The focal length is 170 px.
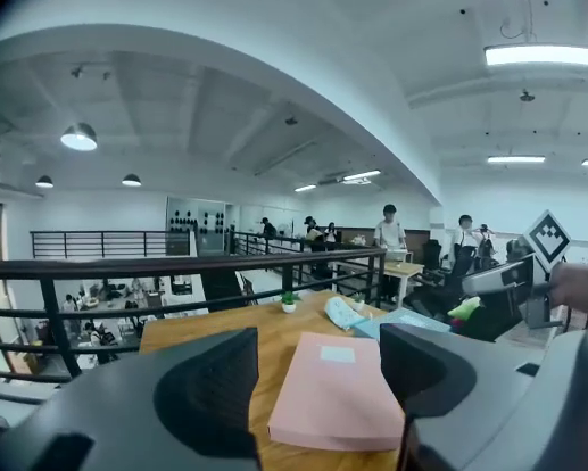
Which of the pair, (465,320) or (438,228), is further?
(438,228)

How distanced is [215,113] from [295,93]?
320.3 cm

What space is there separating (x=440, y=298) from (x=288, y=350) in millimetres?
1754

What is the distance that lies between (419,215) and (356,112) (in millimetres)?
4497

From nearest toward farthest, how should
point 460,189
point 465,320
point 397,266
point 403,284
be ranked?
point 465,320 < point 403,284 < point 397,266 < point 460,189

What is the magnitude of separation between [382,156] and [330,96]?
3.571ft

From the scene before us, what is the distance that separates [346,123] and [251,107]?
2.67 metres

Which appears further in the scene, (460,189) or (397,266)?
(460,189)

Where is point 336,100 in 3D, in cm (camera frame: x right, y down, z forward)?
(29.1, -103.8, 110.6)

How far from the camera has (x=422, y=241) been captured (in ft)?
13.85

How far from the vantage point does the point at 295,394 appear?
270mm

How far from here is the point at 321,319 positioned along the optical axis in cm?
70.4

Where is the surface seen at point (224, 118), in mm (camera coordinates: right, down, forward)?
(-1609, -2609, 3414)

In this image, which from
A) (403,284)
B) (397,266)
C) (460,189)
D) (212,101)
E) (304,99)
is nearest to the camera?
(304,99)

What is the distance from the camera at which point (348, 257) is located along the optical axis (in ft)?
4.50

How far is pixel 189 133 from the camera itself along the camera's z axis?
12.907 feet

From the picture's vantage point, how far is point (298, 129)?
3633 millimetres

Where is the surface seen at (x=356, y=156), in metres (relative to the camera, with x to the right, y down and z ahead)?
(1.699, -2.244, 4.390)

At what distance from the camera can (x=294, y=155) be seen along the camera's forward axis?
4.71 meters

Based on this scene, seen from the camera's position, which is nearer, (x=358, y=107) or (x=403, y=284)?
(x=358, y=107)

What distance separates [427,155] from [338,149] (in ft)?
7.28

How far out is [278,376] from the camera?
376 mm

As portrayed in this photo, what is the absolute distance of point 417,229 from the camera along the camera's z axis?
436.3 centimetres
